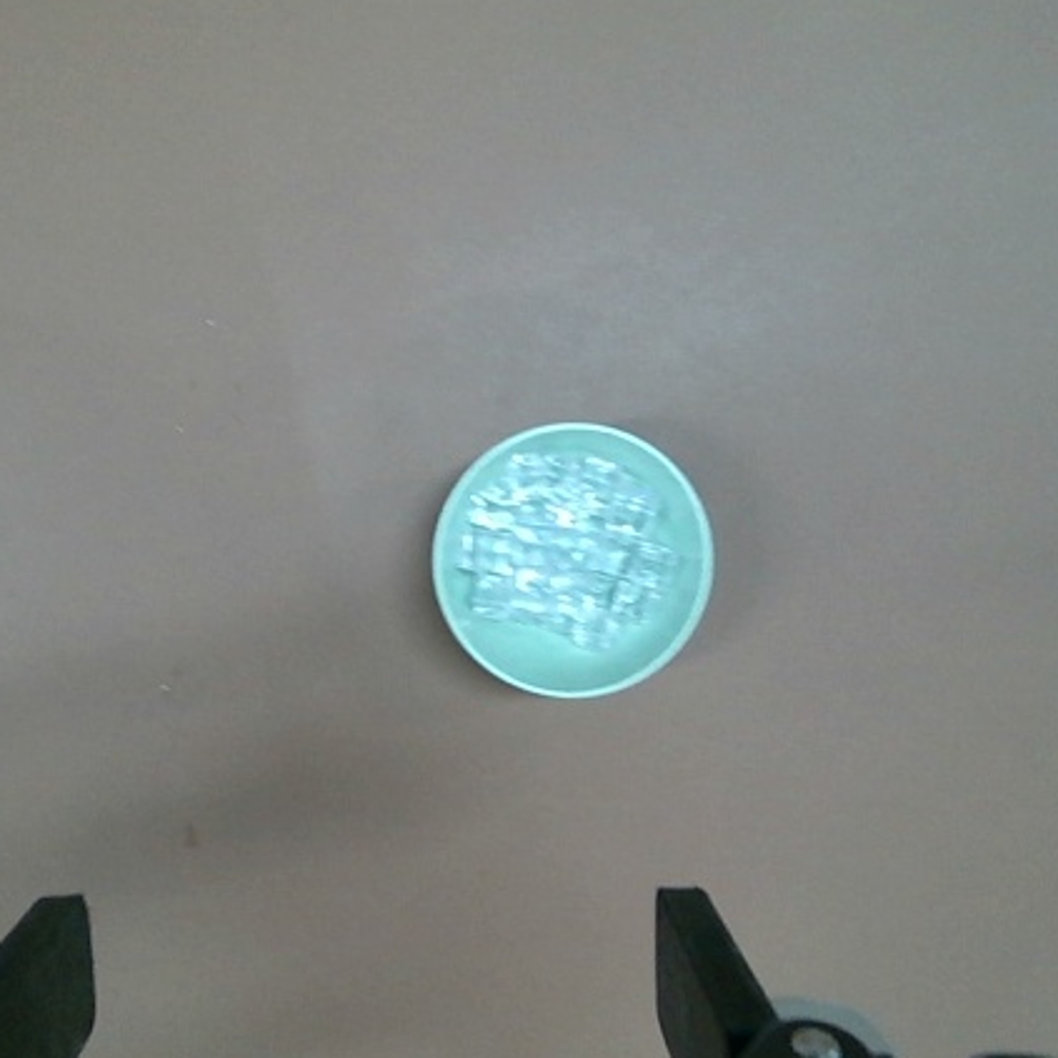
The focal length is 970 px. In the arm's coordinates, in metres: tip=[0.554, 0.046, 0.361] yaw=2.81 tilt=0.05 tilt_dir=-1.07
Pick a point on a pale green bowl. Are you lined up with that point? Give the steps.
Pale green bowl: pixel (468, 629)
Going straight down, the gripper lands at: (439, 612)
Gap right in the image ≈ 0.016 m
Gap up in the image ≈ -0.003 m
Image right, in the arm's axes = (cos(yaw), sin(yaw)) = (cos(2.81), sin(2.81)) = (-0.946, 0.326)
Image up, in the arm's axes = (-sin(yaw), cos(yaw)) = (-0.326, -0.946)
Move = gap right × image right + gap up × image up = 0.016 × (-0.946, 0.326) + (-0.003) × (-0.326, -0.946) = (-0.014, 0.008) m
Target = tip + move = (0.554, 0.046) + (-0.014, 0.008) = (0.540, 0.054) m
Length of the move = √((-0.014)² + 0.008²) = 0.016 m
Lined up (within 0.02 m)? 0.016 < 0.02, so yes
